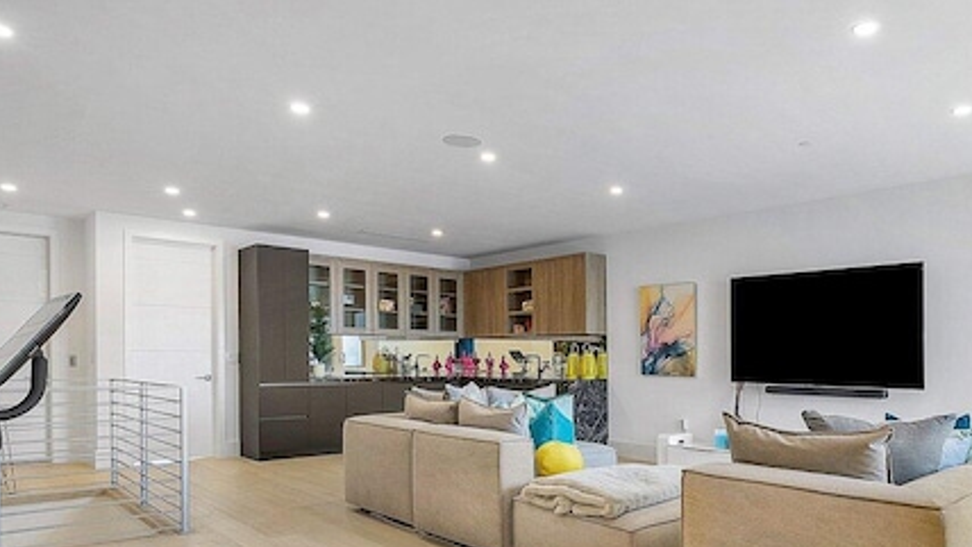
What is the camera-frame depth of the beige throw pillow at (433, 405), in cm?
458.6
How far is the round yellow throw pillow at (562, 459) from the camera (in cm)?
416.4
